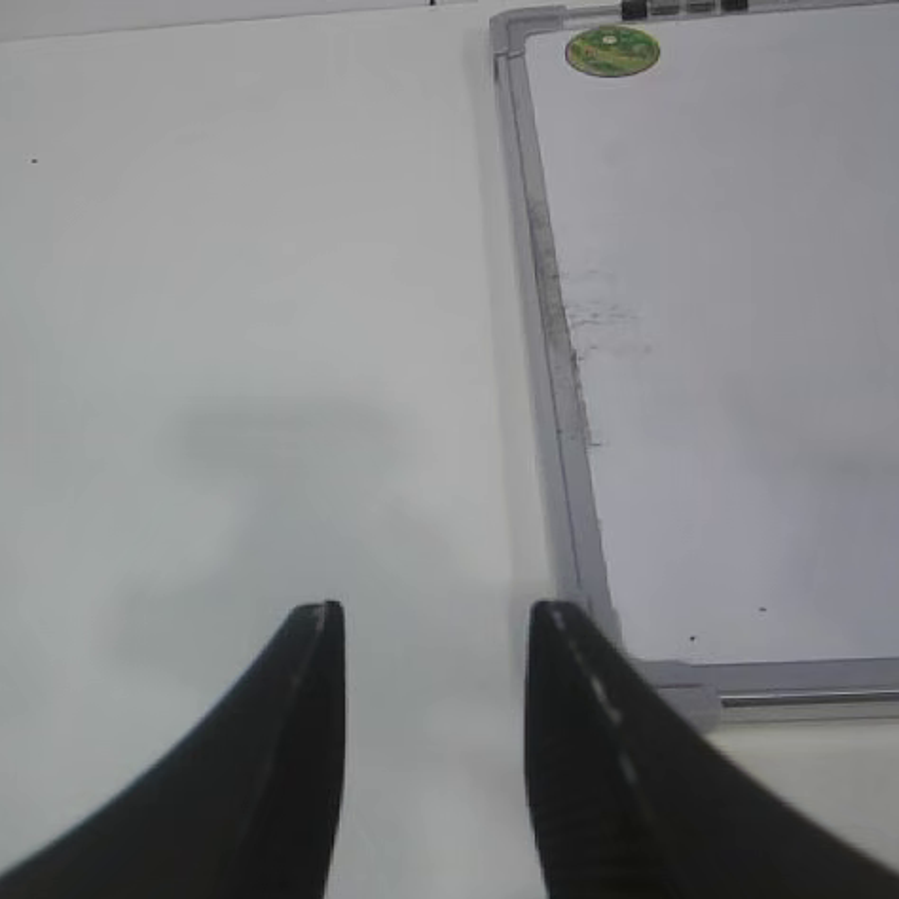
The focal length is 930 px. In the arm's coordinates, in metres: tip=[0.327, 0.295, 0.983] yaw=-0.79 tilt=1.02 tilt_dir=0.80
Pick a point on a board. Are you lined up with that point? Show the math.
Board: at (797, 285)
Spot straight below the gripper: below the image
Gap right in the image ≈ 0.163 m
Gap up in the image ≈ 0.267 m
Image right, in the arm's axes = (cos(yaw), sin(yaw)) = (cos(-0.79), sin(-0.79)) = (0.704, -0.710)
Image up, in the arm's axes = (-sin(yaw), cos(yaw)) = (0.710, 0.704)
Move = gap right * image right + gap up * image up = 0.163 * (0.704, -0.710) + 0.267 * (0.710, 0.704) = (0.304, 0.072) m
Target = tip + move = (0.327, 0.295) + (0.304, 0.072) = (0.631, 0.367) m
Distance to move = sqrt(0.304^2 + 0.072^2) = 0.312 m
Lined up (within 0.02 m)? 0.312 >= 0.02, so no
